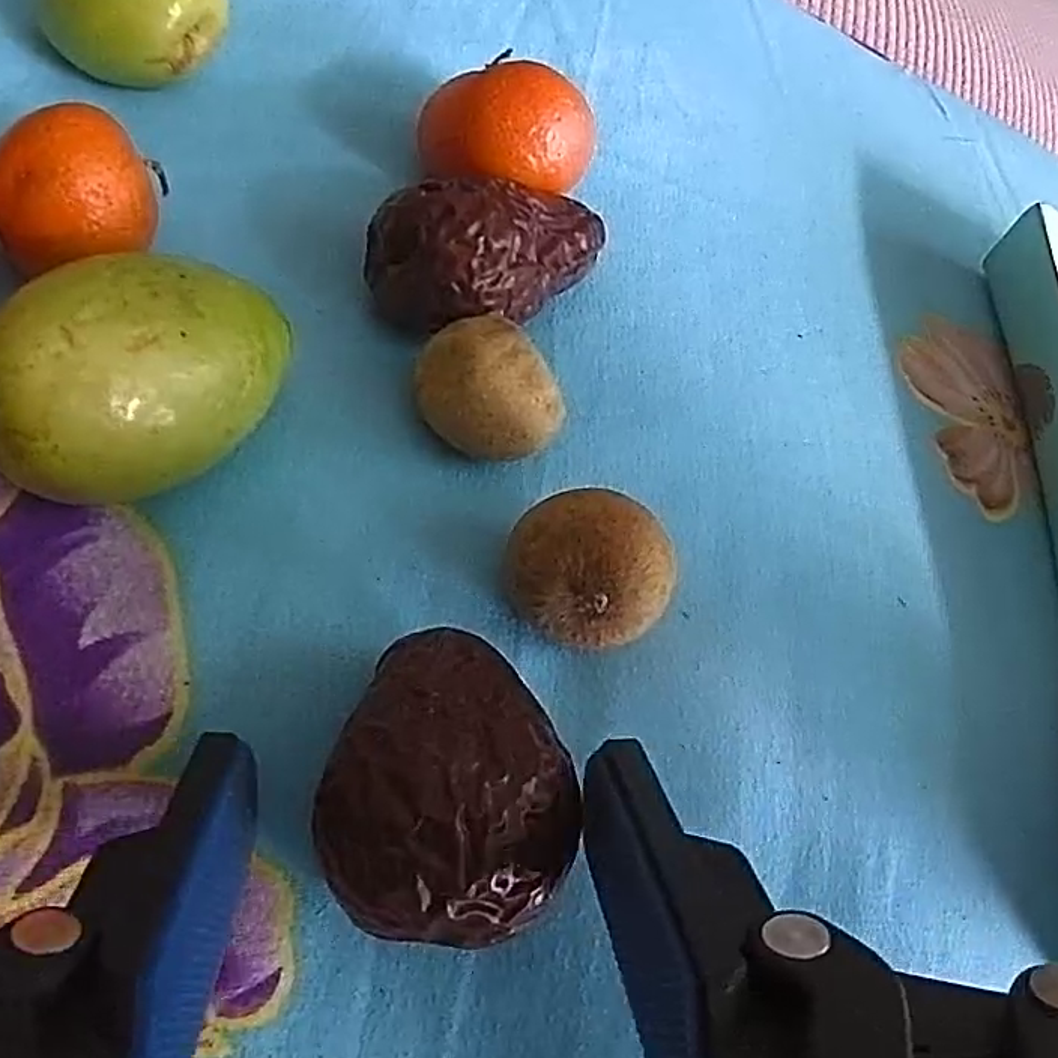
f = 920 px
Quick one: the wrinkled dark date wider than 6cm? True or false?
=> false
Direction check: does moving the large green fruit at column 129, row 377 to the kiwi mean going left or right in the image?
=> right
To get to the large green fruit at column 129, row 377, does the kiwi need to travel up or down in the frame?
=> up
